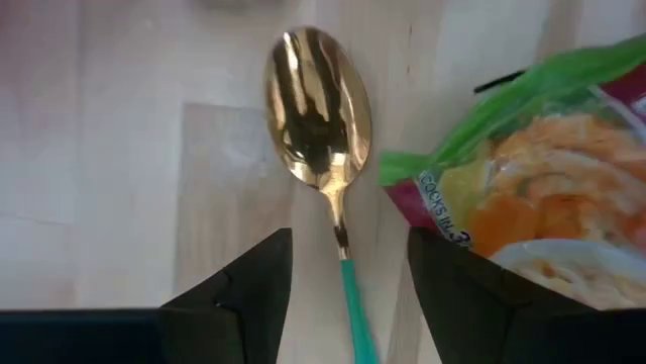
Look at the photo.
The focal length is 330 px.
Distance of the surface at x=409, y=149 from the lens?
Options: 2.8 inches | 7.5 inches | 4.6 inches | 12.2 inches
4.6 inches
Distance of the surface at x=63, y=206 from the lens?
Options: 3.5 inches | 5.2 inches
5.2 inches
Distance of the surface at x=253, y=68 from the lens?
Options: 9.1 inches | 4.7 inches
4.7 inches
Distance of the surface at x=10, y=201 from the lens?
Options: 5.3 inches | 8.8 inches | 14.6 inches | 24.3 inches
5.3 inches
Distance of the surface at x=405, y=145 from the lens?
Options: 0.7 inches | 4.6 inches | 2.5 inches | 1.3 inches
4.6 inches
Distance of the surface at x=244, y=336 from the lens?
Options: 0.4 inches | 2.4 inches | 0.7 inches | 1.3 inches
2.4 inches
